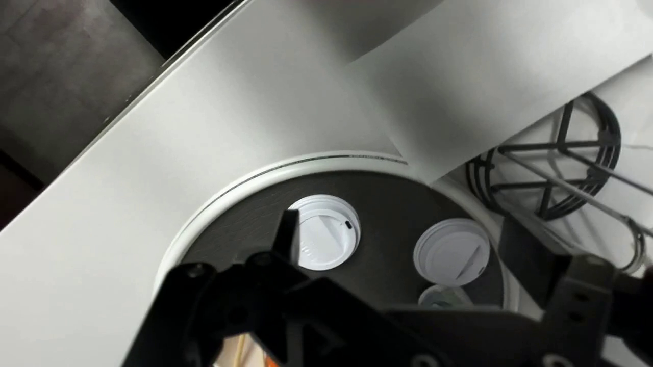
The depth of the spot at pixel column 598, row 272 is 4.3 in.
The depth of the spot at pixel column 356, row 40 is 14.2 in.
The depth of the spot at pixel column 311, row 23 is 13.8 in.
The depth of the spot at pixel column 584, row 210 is 18.4 in.
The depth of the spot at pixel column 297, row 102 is 14.9 in.
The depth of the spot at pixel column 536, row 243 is 5.2 in.
